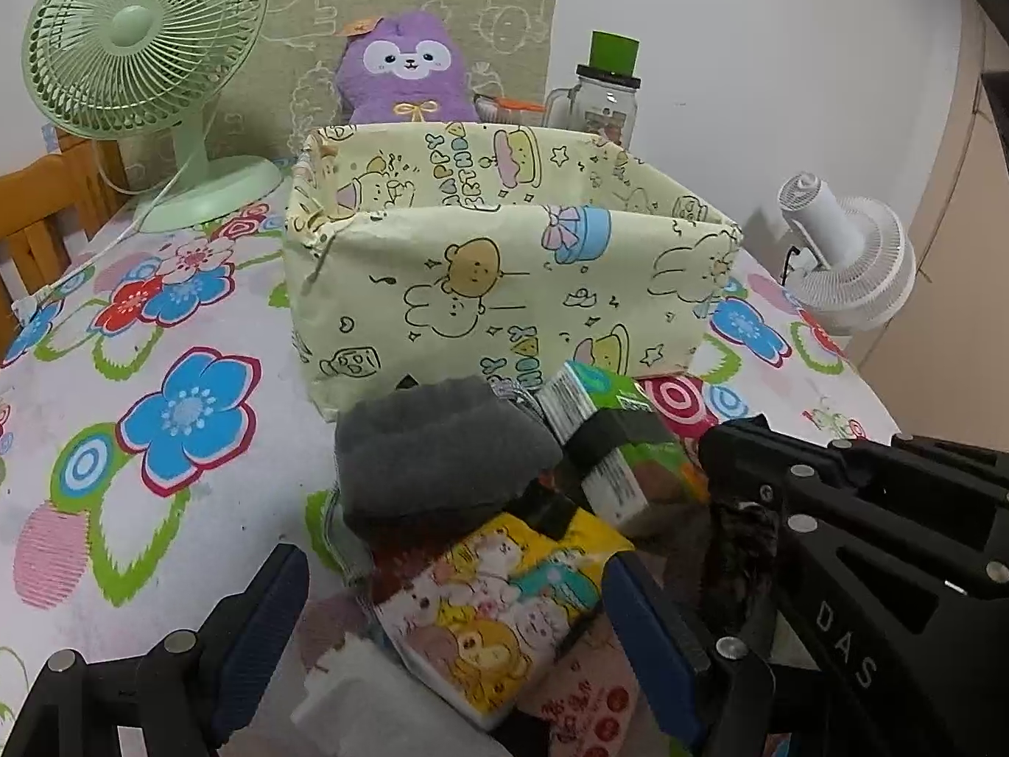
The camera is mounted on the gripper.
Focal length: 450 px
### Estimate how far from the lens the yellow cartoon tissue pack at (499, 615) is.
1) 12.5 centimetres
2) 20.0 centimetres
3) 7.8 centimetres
1) 12.5 centimetres

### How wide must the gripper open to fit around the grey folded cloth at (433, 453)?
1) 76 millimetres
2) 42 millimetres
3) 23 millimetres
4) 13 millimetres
1) 76 millimetres

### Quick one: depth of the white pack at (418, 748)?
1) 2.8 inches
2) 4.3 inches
2) 4.3 inches

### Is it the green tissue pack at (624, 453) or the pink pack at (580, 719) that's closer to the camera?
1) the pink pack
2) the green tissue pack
1) the pink pack

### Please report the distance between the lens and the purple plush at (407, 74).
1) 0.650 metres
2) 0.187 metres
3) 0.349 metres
3) 0.349 metres

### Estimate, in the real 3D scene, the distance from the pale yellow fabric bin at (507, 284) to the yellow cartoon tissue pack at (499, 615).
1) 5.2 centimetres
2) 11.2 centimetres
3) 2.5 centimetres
2) 11.2 centimetres

